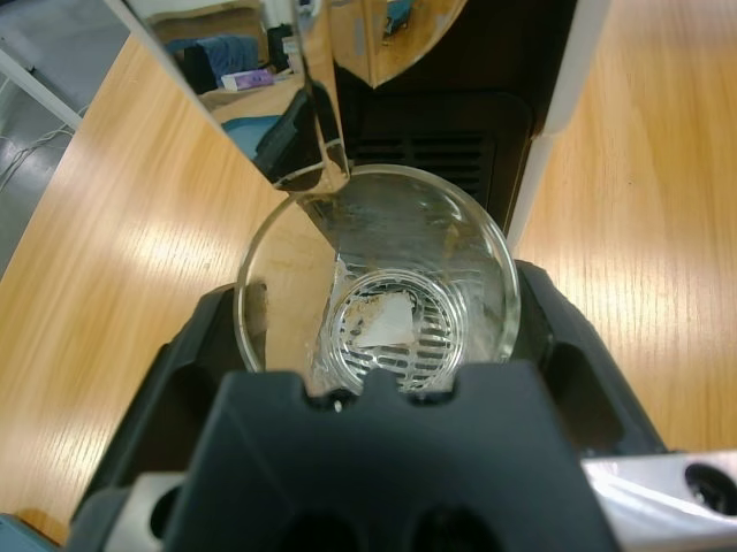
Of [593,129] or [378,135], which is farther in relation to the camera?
[593,129]

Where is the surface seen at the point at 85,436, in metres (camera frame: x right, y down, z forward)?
(-0.192, 0.092, 0.223)

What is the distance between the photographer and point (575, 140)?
208 millimetres

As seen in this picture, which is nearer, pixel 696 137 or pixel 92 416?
pixel 696 137

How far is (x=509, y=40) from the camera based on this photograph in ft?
0.214

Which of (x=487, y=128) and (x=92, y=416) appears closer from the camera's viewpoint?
(x=487, y=128)

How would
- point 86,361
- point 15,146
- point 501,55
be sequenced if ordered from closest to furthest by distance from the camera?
point 501,55
point 86,361
point 15,146

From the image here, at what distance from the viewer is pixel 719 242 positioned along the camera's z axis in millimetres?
171

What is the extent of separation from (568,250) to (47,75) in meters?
2.805

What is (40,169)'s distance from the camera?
163.2 centimetres

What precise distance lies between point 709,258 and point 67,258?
17.34 inches

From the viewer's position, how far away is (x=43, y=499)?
0.215 metres

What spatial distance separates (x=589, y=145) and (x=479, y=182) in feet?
0.478

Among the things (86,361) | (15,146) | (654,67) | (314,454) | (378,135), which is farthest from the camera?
(15,146)

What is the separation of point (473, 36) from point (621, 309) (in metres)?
0.161

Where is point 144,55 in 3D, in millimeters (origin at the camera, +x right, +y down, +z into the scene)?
(-241, -252, 348)

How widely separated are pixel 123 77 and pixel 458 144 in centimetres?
42.0

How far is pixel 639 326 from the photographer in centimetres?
16.9

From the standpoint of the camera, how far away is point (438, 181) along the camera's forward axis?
10.4 centimetres

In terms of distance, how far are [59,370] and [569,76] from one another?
337 mm

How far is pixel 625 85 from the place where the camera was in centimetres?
21.1

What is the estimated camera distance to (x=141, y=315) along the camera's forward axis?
0.243m

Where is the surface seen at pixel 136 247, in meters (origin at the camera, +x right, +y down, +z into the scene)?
(-0.186, -0.039, 0.265)
